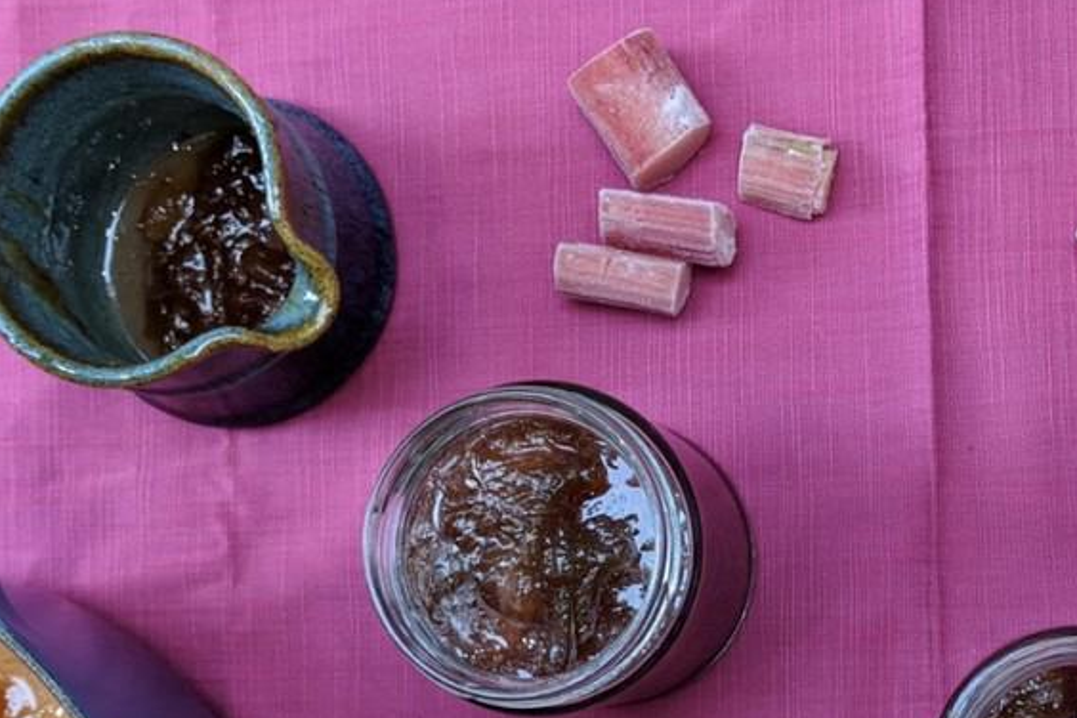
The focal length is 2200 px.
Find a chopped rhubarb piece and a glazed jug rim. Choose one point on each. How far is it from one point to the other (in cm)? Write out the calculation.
Chopped rhubarb piece: at (640, 109), depth ≈ 52.3 cm
Glazed jug rim: at (274, 186), depth ≈ 47.2 cm
Difference in the image plane ≈ 8.1 cm
Depth difference = 52.3 - 47.2 = 5.1 cm
Distance = sqrt(difference in the image plane^2 + depth difference^2) = sqrt(8.1^2 + 5.1^2) = 9.6 cm
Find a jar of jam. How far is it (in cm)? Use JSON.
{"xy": [552, 550], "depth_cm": 48.6}
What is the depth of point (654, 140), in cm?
52.2
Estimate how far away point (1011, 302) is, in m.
0.52
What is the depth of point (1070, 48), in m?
0.52
